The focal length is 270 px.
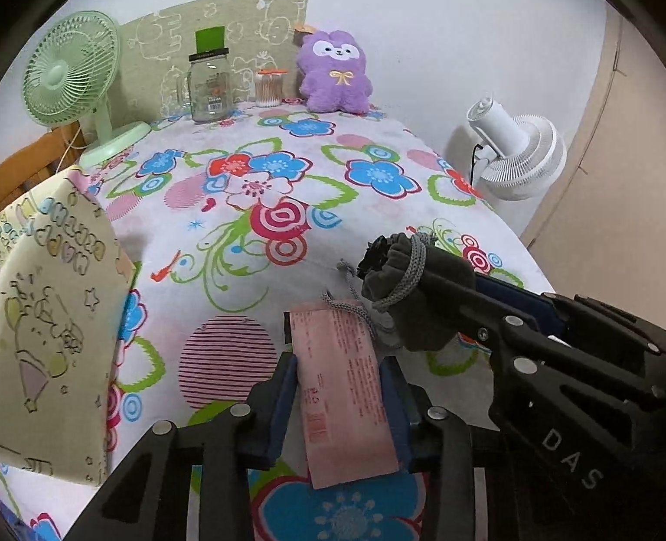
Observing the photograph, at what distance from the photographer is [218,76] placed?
33.9 centimetres

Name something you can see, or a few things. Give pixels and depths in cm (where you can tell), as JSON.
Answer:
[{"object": "pink packet", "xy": [344, 392], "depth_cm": 10.9}, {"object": "glass jar", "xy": [210, 91]}]

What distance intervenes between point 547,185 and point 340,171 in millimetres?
551

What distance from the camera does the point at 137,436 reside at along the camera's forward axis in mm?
93

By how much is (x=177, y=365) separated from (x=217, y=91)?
44.7 cm

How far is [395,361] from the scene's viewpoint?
4.37 inches

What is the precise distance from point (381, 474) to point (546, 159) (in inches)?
26.87

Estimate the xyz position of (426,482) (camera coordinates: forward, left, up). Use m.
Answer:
(0.094, -0.046, -0.102)

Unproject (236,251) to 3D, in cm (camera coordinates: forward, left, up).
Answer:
(18.4, 6.9, 1.4)

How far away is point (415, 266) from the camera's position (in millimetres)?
116

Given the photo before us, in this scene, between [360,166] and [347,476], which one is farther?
[360,166]

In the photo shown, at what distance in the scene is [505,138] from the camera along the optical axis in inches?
19.57

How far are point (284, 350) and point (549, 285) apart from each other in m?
0.243

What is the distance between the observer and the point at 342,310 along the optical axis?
0.139 meters

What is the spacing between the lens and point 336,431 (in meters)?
0.099

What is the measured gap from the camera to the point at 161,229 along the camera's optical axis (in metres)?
0.197

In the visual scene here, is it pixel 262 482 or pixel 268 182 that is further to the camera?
pixel 268 182

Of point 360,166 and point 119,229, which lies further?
point 360,166
